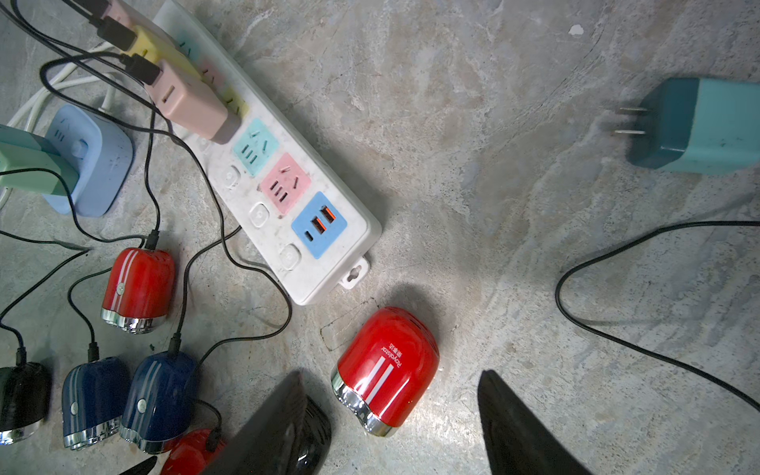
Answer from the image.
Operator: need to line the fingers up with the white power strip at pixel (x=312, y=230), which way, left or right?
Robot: Left, that's it.
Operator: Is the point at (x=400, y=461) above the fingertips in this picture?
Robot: No.
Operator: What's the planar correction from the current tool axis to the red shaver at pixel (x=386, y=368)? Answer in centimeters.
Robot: Move 0.1 centimeters to the left and 5.8 centimeters down.
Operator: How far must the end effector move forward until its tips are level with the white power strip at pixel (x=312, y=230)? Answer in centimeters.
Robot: 10.9 centimeters from the fingertips.
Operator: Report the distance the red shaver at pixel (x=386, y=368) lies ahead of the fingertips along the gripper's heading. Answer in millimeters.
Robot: About 53 millimeters.
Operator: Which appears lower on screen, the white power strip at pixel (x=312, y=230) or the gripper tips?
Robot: In the 2D image, the gripper tips appear lower than the white power strip at pixel (x=312, y=230).
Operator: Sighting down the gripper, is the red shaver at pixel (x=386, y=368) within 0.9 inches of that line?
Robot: No.
